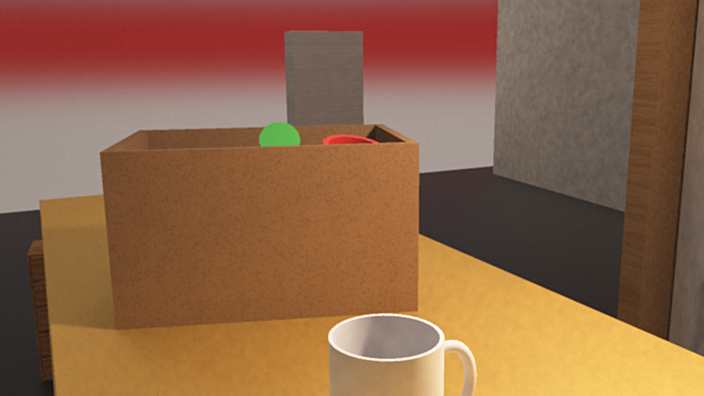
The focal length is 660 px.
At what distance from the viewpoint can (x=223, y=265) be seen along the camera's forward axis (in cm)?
81.7

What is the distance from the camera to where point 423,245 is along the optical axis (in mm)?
1170

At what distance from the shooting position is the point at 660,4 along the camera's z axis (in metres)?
1.502

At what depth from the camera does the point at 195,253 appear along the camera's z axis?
2.656ft

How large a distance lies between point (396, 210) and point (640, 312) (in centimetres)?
108.0

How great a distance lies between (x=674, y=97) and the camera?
5.120 feet

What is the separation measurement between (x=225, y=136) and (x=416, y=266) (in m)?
0.379

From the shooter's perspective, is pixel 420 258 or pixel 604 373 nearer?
pixel 604 373

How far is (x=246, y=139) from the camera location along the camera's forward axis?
40.75 inches

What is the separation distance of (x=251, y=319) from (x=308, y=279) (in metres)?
0.088

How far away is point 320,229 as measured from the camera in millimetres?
825

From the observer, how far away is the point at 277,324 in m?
0.828

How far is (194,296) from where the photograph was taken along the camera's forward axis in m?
0.820

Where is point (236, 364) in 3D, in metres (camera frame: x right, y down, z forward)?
(-0.125, 0.181, 0.717)

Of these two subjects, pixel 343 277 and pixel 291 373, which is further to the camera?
pixel 343 277

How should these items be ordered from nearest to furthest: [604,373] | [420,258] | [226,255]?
[604,373] < [226,255] < [420,258]

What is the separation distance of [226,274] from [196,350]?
10.4cm

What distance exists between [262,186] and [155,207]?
13.0 centimetres

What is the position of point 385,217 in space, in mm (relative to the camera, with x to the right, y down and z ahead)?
(42, 24, 833)

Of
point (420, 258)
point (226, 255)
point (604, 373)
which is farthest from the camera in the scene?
point (420, 258)

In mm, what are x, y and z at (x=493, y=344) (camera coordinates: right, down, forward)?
(162, 168, 761)

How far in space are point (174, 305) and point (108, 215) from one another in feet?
0.446

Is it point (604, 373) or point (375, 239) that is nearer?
point (604, 373)
